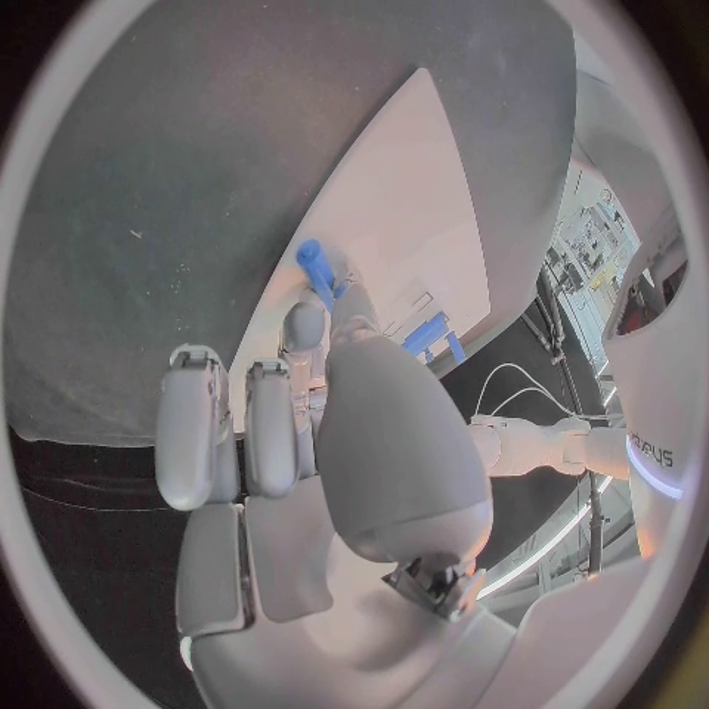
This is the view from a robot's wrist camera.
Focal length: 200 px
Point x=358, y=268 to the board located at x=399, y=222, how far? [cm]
The distance separating point x=358, y=268 and the board located at x=399, y=222 is roughly 3.7 cm.
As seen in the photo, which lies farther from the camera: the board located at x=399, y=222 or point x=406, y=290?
Looking at the board located at x=399, y=222 and point x=406, y=290, the one further back is point x=406, y=290.
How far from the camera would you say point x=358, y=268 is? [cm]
Point x=358, y=268 is at a depth of 13.2 cm.
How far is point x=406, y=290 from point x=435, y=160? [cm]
Straight-line distance, point x=406, y=290 to point x=435, y=160: 9.8 cm.
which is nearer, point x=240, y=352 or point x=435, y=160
Between point x=240, y=352 and point x=435, y=160, the one more in the foreground is point x=435, y=160.
